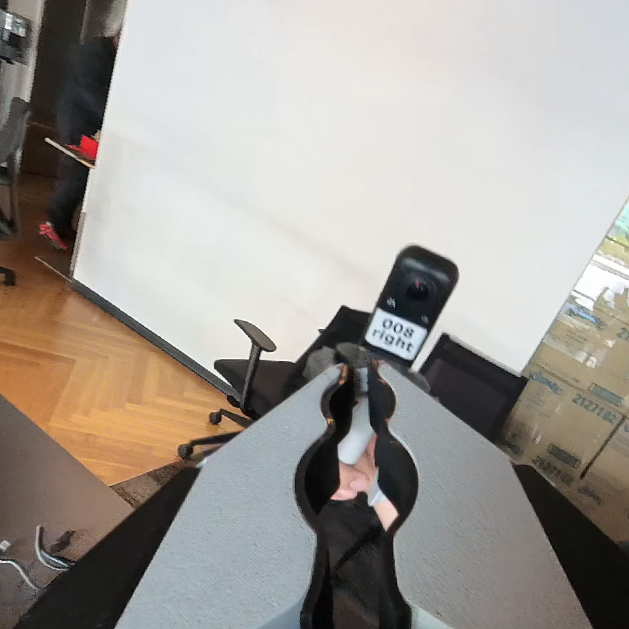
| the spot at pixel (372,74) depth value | 2.59 m |
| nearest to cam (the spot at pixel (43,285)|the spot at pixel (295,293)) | the spot at pixel (295,293) |
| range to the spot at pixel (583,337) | 2.19 m |
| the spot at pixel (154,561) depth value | 0.07 m |
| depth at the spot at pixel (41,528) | 0.46 m |
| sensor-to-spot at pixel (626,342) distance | 2.10 m |
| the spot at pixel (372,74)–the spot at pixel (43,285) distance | 2.40 m |
